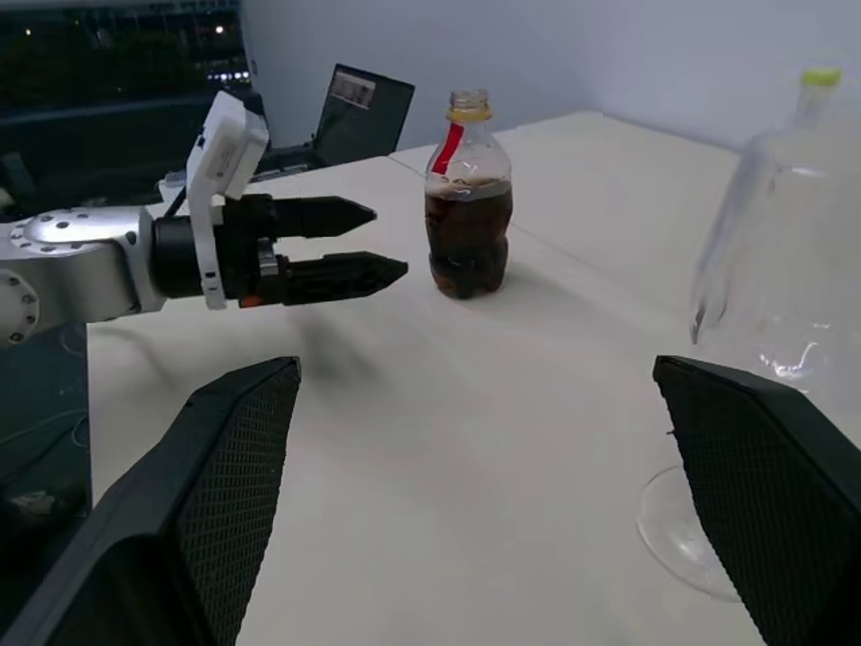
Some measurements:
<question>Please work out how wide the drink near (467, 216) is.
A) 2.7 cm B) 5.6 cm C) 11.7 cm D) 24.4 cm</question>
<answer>B</answer>
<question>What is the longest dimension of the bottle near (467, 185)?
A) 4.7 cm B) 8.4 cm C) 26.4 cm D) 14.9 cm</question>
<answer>D</answer>
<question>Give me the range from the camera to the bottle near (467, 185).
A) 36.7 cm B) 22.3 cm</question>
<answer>A</answer>
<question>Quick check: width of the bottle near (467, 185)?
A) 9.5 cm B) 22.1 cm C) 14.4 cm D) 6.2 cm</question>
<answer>D</answer>
